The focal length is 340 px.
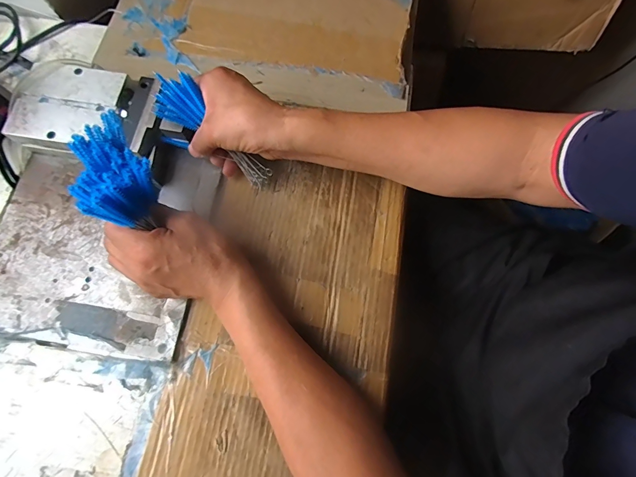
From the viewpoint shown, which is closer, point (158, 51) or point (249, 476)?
point (249, 476)

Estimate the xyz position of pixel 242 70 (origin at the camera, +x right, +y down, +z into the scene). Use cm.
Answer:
(-9.7, -21.6, 44.2)

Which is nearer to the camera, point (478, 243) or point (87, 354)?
point (87, 354)

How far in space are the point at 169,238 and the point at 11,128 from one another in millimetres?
245

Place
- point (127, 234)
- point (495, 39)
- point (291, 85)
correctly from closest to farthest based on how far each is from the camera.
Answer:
point (127, 234) < point (291, 85) < point (495, 39)

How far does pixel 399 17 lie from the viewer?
17.93 inches

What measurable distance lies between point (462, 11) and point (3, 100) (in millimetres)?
681

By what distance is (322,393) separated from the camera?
288 millimetres

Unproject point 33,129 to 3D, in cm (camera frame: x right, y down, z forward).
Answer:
(-30.7, -11.8, 37.0)

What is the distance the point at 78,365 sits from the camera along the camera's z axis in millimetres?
352

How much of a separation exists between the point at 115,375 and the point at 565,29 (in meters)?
0.849

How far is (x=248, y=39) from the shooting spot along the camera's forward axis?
45.9cm

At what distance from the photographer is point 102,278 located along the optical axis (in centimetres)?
36.4

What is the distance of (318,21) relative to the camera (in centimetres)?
46.5

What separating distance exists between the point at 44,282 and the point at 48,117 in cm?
17.9

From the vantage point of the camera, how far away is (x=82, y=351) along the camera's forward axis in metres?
0.350

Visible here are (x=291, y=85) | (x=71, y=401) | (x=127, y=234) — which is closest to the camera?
(x=127, y=234)

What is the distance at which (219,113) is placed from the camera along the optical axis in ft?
1.056

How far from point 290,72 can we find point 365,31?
0.121 metres

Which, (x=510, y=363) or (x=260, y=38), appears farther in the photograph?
(x=260, y=38)

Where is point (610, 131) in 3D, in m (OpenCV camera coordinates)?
(0.220, -0.080, 0.258)

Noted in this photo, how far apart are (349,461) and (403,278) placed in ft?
0.799

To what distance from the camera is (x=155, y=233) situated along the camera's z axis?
29.7 cm
